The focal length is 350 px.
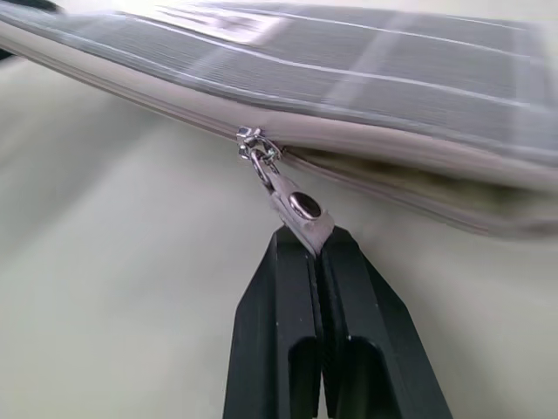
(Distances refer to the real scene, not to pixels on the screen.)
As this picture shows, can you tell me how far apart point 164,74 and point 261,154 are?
0.047 meters

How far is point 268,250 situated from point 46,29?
12.4 centimetres

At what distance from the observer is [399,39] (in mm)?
128

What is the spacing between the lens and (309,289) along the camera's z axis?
66mm

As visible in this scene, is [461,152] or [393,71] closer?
[461,152]

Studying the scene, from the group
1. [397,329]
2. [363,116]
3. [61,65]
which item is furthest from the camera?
[61,65]

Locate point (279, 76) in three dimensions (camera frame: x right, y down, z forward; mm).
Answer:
(2, -41, 107)

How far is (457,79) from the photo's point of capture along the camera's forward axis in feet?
0.350

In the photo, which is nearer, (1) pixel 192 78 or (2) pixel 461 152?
(2) pixel 461 152

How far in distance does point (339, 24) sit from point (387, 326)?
0.407 feet

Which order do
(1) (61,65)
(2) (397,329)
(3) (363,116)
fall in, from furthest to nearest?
1. (1) (61,65)
2. (3) (363,116)
3. (2) (397,329)

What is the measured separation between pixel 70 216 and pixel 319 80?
0.110 metres

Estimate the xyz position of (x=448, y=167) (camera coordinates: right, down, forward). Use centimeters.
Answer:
(3.9, -0.9, 7.5)

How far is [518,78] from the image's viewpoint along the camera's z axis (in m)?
0.110

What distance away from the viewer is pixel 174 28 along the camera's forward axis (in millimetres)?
137

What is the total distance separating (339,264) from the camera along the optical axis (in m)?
0.070

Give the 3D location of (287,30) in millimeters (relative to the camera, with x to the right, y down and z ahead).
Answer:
(6, -70, 135)

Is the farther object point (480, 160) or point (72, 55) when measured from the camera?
point (72, 55)

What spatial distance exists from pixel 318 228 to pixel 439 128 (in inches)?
1.61

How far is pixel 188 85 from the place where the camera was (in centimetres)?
10.4

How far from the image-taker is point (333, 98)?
0.315 feet

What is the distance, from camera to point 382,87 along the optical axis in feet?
0.327
